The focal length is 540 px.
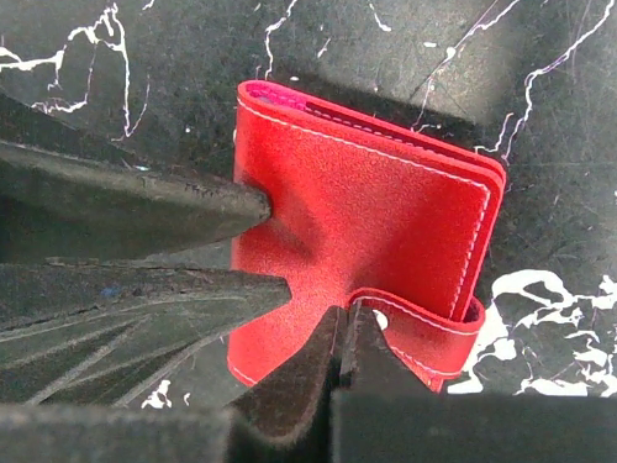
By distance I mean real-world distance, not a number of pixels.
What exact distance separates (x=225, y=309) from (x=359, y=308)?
34mm

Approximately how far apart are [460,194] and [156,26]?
0.10 metres

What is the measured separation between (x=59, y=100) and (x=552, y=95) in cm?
16.3

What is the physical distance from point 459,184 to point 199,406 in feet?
0.58

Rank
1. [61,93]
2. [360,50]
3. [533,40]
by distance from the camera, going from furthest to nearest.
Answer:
1. [61,93]
2. [360,50]
3. [533,40]

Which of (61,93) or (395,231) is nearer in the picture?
(395,231)

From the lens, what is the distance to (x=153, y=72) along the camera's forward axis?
0.571 feet

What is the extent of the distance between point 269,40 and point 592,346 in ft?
0.41

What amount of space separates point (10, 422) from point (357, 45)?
124mm

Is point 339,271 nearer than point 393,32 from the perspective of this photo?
No

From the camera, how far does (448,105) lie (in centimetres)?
13.4

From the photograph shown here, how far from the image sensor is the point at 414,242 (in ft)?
0.45

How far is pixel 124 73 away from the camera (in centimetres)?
18.0

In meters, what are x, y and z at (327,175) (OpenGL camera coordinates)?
(0.006, 0.015, -0.143)

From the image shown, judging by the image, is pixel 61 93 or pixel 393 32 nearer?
pixel 393 32

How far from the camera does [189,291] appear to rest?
124 mm

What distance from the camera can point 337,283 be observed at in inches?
6.20

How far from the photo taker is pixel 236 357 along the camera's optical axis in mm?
196

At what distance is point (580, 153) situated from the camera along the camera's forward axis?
0.403 feet

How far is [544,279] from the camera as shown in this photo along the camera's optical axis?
0.463 ft

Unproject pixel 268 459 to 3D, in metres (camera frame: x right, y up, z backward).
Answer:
(-0.003, -0.019, -0.044)

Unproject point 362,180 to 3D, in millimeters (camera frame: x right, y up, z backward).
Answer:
(14, 13, -138)

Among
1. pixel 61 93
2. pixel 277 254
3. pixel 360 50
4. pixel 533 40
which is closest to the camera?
pixel 533 40
